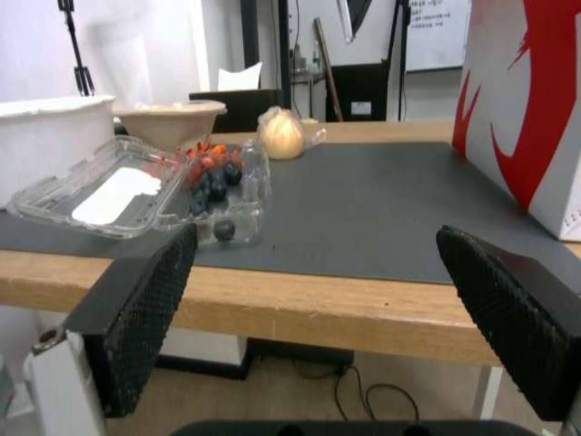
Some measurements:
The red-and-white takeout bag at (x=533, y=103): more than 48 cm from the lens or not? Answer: no
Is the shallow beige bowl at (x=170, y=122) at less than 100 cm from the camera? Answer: yes
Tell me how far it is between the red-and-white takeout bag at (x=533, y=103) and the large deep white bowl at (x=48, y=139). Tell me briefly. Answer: Approximately 54.3 cm.
